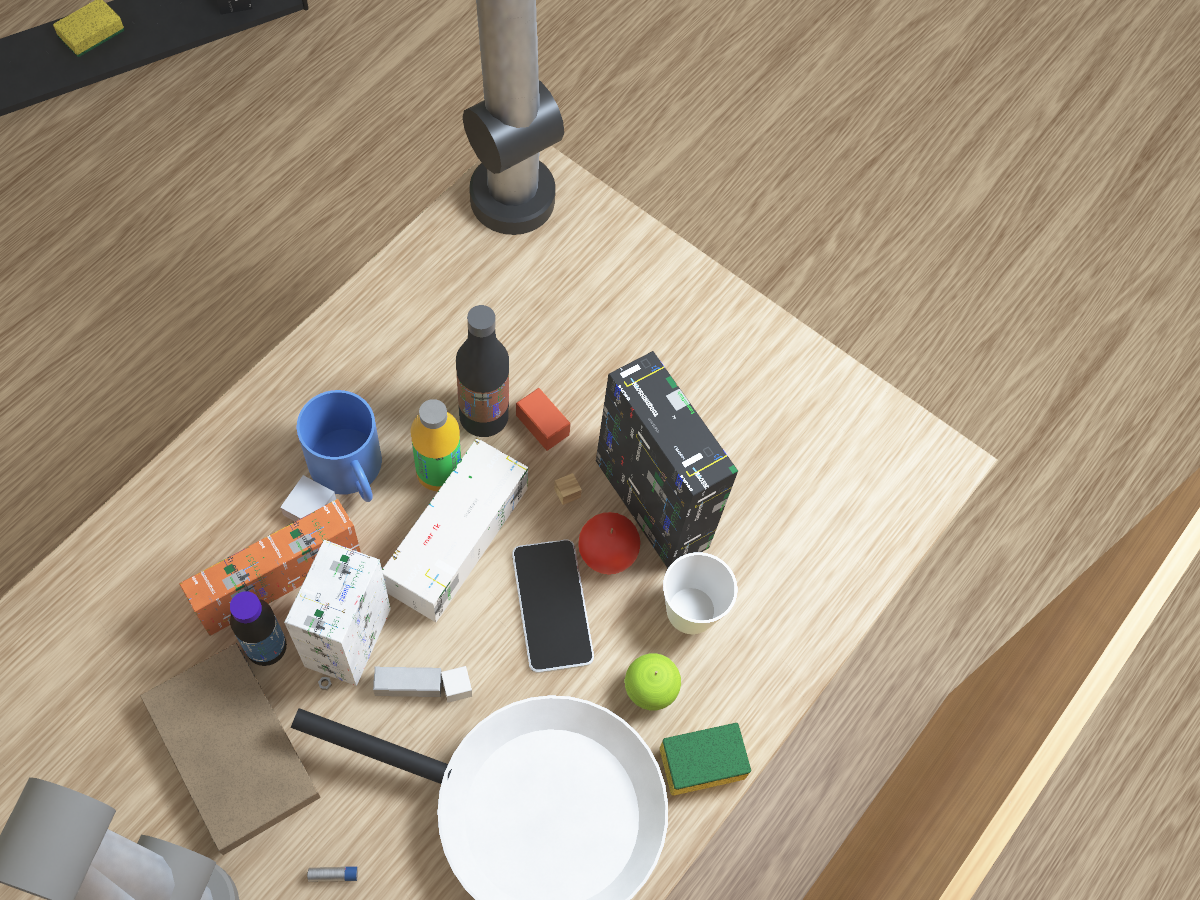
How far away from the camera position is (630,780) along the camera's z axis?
1477 mm

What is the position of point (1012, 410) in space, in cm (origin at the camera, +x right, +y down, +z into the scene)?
(76.4, -7.3, 252.8)

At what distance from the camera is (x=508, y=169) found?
1683mm

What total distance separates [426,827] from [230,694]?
25.4 centimetres

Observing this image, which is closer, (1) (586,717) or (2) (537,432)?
(1) (586,717)

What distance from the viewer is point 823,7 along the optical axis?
2922 millimetres

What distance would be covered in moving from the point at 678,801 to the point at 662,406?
428mm

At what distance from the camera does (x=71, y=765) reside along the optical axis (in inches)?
57.08

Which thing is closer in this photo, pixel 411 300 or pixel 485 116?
pixel 485 116

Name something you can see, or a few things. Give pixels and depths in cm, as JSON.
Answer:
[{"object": "mug", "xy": [337, 436], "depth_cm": 163.0}, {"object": "cube", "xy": [567, 489], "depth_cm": 159.8}]

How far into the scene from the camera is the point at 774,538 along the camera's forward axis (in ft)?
5.296

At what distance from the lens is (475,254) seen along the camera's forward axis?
1757 mm

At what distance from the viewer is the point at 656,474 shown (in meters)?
1.461

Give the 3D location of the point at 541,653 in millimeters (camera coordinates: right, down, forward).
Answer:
(-65, 228, 1527)

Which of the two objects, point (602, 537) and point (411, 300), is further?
point (411, 300)

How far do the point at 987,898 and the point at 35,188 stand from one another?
2.119 m

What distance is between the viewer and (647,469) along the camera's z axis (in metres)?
1.480

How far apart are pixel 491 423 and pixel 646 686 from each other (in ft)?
1.206
